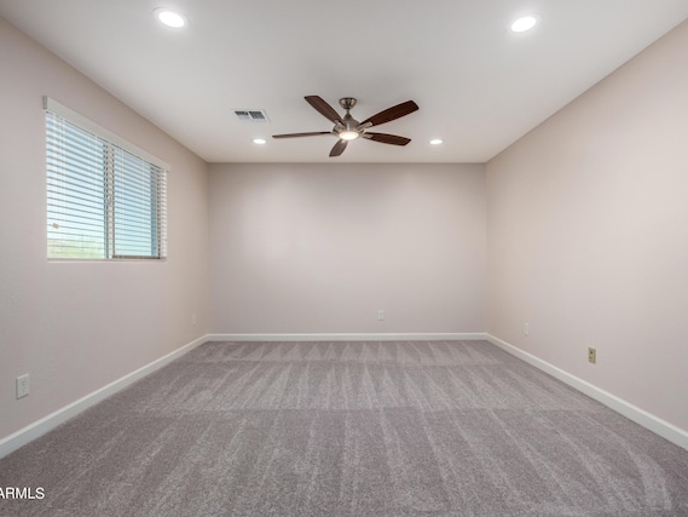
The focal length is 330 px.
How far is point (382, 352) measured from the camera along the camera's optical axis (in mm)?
3921

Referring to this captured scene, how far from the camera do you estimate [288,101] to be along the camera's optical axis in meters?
2.76

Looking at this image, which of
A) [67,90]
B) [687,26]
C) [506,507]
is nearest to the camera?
[506,507]

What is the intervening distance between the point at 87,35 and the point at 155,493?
255 centimetres

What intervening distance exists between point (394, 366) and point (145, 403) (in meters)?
2.22

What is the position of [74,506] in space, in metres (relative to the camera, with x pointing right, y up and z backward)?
(-1.17, -1.07, -1.43)

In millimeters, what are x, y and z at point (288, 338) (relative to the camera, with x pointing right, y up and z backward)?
(-763, -1098, -4536)

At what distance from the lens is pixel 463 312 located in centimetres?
458

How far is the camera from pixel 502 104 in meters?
2.85

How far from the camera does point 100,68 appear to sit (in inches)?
91.3

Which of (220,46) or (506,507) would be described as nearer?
(506,507)

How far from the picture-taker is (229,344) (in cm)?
435

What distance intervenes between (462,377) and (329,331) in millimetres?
1976

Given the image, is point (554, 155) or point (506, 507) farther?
point (554, 155)

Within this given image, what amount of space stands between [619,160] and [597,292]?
98 centimetres

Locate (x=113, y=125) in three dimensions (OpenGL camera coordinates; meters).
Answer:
(-1.90, 1.09, -2.72)

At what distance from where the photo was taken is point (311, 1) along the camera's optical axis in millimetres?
1714

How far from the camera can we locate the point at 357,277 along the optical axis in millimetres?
4574

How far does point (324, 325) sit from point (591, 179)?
3.33 m

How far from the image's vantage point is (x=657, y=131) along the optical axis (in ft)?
6.79

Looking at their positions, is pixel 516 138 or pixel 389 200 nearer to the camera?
pixel 516 138

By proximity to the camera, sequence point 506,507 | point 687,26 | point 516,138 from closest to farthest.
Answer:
1. point 506,507
2. point 687,26
3. point 516,138

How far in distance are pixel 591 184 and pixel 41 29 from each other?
3.87m
